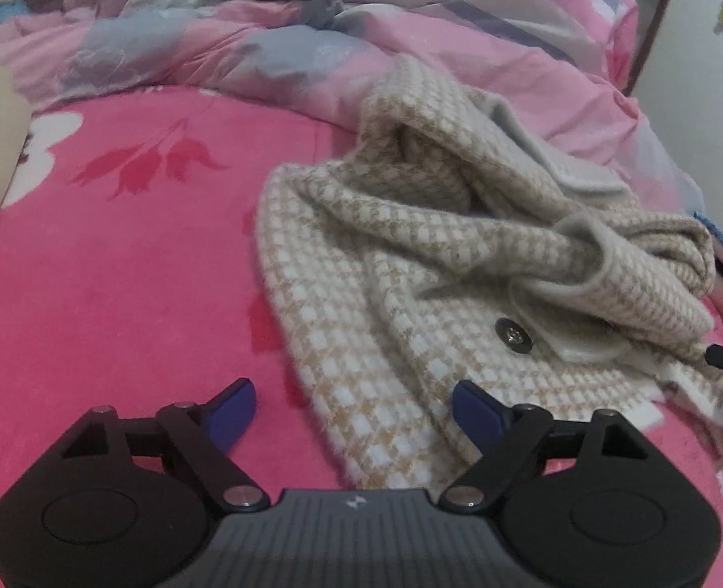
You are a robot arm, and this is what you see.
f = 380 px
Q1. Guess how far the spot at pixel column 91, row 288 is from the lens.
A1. Around 15.4 cm

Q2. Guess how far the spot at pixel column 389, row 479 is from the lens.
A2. Around 11.6 cm

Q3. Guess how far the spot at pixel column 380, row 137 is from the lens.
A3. Around 22.4 cm

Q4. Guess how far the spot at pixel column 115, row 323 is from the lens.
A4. Around 14.5 cm

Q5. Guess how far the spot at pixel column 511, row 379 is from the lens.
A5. Around 16.0 cm

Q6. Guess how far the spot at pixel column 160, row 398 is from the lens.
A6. Around 12.7 cm

